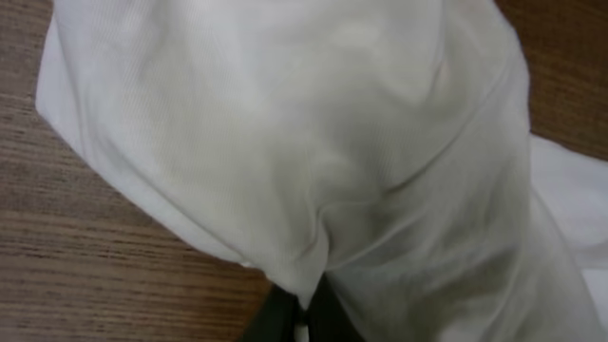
* **depth of the spot at pixel (45, 291):** 4 inches
* **depth of the spot at pixel (233, 294):** 4 inches
* **depth of the spot at pixel (319, 224):** 4 inches
* **depth of the spot at pixel (358, 34):** 5 inches
* **depth of the spot at pixel (123, 75):** 4 inches
